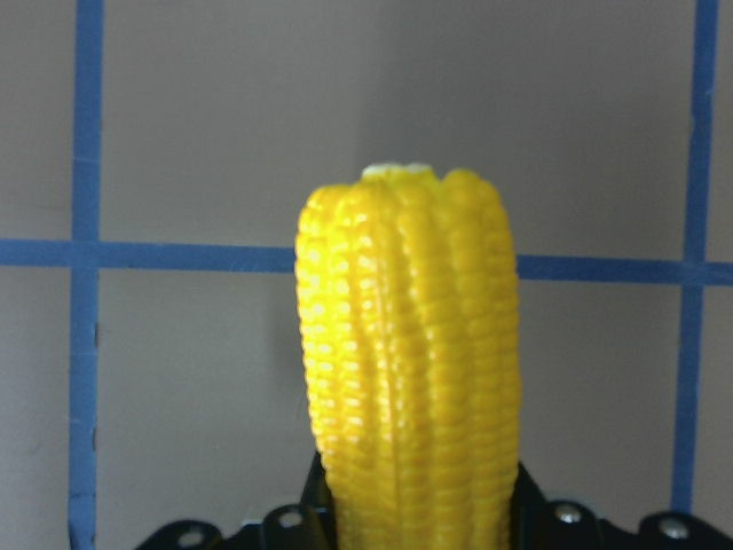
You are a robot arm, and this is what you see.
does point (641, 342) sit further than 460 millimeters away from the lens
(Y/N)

N

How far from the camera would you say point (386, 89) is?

197 millimeters

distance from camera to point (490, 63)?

200 millimeters

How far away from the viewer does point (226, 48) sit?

191 millimeters

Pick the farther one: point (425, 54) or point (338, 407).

point (425, 54)

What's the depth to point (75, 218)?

190 millimeters

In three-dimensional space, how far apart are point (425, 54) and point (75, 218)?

141 millimeters

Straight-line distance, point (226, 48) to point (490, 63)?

98 millimeters

